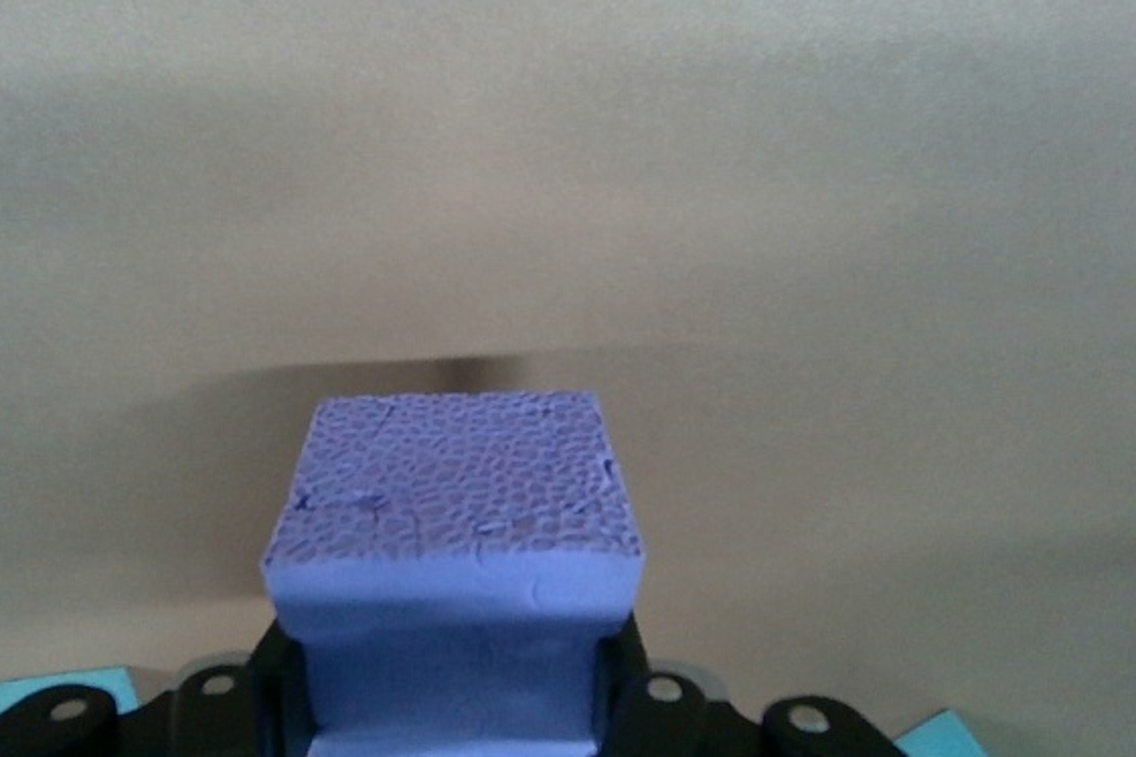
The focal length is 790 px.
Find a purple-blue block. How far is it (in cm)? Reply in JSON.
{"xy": [456, 551], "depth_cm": 12.4}
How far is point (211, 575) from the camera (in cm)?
22.9
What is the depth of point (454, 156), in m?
0.191
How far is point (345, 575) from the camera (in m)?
0.124
